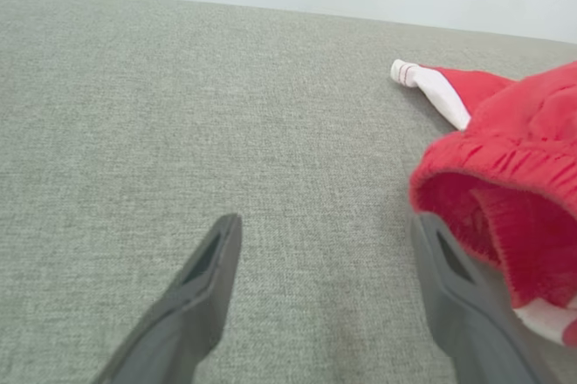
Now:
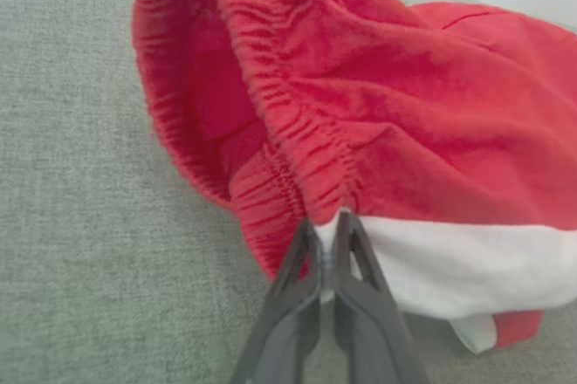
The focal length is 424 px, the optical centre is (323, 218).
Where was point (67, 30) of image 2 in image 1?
[280, 112]
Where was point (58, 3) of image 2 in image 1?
[269, 90]
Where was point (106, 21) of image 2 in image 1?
[303, 102]
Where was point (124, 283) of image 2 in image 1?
[355, 300]
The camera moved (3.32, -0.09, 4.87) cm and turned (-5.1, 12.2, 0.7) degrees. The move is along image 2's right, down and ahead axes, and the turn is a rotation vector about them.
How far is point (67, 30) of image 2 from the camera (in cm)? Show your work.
Match in image 1: (280, 112)
Lens distortion: too large to triangulate
Depth ~ 17.2 cm
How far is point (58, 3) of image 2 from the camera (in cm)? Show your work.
Match in image 1: (269, 90)
Lens distortion: too large to triangulate
Depth ~ 18.3 cm
